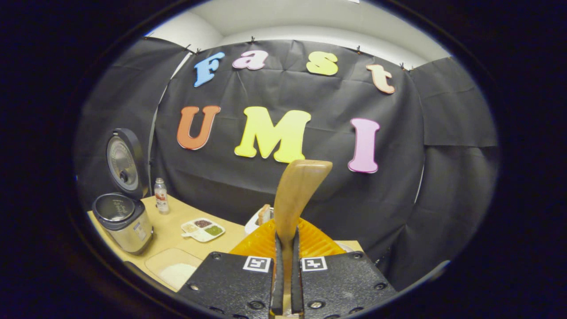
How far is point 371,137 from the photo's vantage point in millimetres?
641

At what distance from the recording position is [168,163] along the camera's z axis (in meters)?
0.729

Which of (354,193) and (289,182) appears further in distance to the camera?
(354,193)

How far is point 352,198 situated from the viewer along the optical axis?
0.652 metres

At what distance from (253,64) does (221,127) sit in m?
0.513

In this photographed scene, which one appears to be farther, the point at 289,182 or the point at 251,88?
the point at 251,88

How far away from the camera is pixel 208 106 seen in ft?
2.366

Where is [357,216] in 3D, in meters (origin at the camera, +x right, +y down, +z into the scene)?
(0.400, 0.335, 0.649)

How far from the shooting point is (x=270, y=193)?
2.263ft

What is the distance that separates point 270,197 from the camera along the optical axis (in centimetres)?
68.9

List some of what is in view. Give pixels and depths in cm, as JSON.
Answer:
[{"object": "upright wooden spoon", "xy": [296, 195], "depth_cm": 9.6}]

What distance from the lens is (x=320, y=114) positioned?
69.4 centimetres

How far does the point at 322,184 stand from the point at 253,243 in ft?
2.028

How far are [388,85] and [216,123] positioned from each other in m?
1.151

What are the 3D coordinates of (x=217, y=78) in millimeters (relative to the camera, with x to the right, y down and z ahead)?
(-436, -623, 720)

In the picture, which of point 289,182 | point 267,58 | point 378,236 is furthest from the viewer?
point 267,58

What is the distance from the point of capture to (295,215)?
0.100 m

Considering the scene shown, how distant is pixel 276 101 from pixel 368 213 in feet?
2.819
